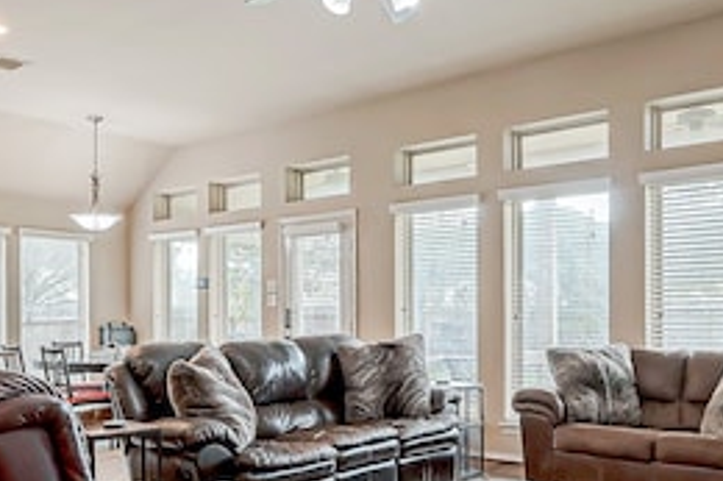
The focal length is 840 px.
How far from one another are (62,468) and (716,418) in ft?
14.3

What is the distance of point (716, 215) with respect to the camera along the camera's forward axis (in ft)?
20.6

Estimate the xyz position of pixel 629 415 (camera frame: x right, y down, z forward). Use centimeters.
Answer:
(168, 114, 588)

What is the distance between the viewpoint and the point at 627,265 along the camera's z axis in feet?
21.4

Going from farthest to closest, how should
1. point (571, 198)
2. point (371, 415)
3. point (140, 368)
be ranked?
1. point (571, 198)
2. point (371, 415)
3. point (140, 368)

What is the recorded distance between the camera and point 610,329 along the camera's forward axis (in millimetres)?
6600

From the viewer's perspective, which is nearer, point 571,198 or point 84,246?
point 571,198

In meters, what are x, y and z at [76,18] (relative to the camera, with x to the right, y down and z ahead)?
(-1.90, -1.48, 5.30)

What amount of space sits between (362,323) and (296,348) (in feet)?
7.37

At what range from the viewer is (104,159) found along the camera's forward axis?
8945 mm

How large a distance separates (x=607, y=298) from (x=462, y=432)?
1487 mm

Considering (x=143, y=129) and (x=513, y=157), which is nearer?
(x=513, y=157)

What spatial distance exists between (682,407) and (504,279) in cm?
165

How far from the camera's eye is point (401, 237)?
7681mm

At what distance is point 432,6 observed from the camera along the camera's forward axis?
557 cm

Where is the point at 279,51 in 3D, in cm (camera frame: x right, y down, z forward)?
(-65, -143, 629)

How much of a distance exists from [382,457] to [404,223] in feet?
9.56

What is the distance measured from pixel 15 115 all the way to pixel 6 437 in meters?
6.46

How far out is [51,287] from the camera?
916 cm

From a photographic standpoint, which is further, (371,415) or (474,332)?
(474,332)

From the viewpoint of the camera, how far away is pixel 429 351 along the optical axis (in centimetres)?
744

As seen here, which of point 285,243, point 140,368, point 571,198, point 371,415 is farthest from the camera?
point 285,243

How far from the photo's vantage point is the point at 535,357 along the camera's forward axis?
22.8 feet
